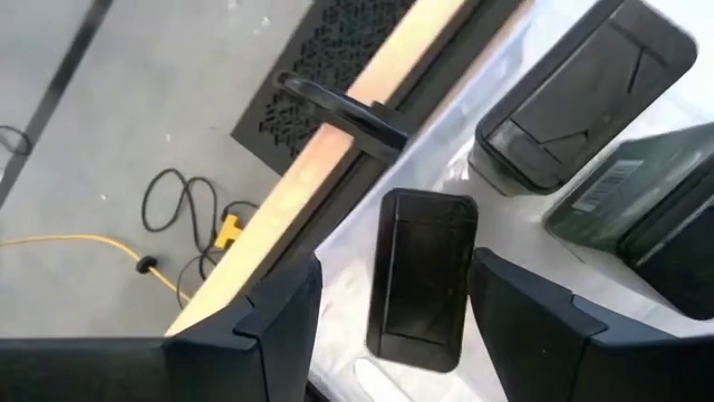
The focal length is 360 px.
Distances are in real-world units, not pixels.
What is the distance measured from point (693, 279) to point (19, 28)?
2.128m

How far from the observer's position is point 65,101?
55.62 inches

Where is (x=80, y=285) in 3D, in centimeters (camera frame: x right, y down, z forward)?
(-111.3, 31.9, 142.4)

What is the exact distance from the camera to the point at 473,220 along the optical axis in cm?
11.0

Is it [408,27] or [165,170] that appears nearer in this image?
[408,27]

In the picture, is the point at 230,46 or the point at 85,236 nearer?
the point at 230,46

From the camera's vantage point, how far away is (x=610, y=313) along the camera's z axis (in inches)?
2.58

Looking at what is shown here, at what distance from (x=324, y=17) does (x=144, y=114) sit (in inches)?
43.17

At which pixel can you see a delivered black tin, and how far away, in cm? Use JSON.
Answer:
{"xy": [424, 302], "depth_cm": 11.2}

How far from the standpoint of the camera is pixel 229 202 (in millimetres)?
1244

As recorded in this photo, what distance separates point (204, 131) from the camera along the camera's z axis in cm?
125.8

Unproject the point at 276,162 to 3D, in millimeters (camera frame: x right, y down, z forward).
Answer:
(-123, -62, 528)

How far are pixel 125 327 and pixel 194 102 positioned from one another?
90.0 cm

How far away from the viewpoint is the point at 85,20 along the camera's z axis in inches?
54.08

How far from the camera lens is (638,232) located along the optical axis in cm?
10.1

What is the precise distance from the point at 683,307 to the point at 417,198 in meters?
0.078

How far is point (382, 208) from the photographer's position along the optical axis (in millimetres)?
118

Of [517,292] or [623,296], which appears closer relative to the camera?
[517,292]
